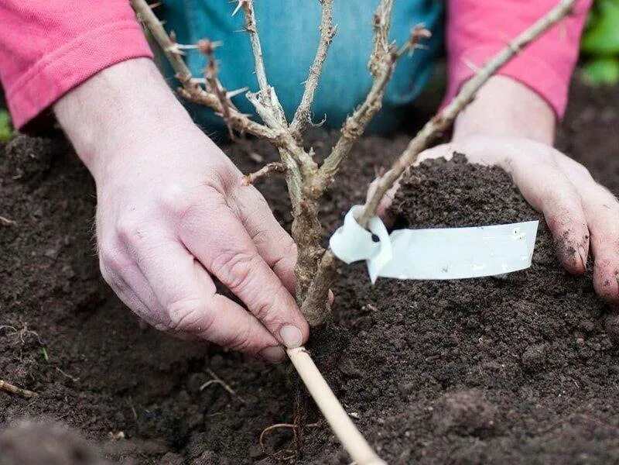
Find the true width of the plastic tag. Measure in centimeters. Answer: I'd estimate 2.7 cm.
